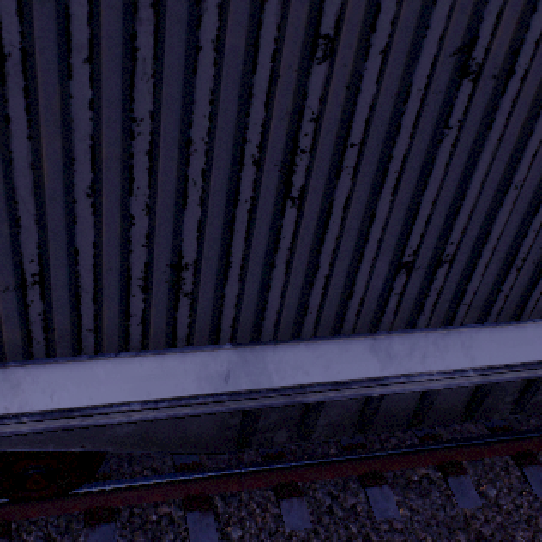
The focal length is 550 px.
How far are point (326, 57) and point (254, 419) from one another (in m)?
2.34

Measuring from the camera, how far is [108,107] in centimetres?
246

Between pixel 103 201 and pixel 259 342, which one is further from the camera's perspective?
pixel 259 342

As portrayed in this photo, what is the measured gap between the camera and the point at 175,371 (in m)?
3.30

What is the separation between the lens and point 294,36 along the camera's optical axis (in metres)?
2.60

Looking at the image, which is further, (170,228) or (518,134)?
(518,134)

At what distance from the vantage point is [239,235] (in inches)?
120

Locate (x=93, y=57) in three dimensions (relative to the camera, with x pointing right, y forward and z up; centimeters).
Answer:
(-78, 230, 93)

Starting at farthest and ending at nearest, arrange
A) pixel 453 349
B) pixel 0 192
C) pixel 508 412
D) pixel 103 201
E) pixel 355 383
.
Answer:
1. pixel 508 412
2. pixel 453 349
3. pixel 355 383
4. pixel 103 201
5. pixel 0 192

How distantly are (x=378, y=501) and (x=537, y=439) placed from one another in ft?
5.96

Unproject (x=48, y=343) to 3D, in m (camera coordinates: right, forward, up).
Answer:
(-1.30, 3.02, -0.42)

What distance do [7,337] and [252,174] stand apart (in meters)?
1.65

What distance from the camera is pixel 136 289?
9.87ft

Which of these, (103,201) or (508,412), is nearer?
(103,201)

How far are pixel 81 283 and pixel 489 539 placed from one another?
156 inches

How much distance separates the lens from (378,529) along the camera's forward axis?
15.1 feet

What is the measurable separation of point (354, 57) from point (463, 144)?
35.6 inches

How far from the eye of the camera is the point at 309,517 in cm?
451

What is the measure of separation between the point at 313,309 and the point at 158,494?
2.07 meters

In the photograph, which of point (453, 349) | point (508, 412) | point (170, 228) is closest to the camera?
point (170, 228)

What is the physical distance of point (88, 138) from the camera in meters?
2.47

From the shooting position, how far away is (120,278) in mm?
2969

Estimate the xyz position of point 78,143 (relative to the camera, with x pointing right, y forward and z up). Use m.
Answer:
(-0.91, 2.46, 0.60)
